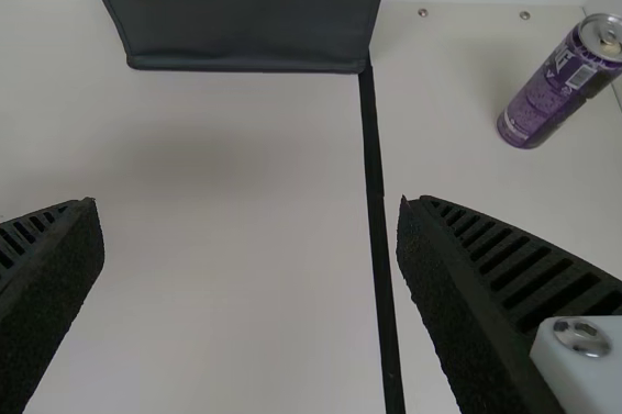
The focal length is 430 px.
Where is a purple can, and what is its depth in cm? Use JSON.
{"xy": [593, 55], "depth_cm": 36.8}
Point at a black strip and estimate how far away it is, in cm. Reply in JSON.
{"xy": [369, 113], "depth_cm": 51.2}
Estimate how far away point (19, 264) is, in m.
0.083
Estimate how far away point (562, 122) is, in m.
0.445
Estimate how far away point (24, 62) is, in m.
0.533
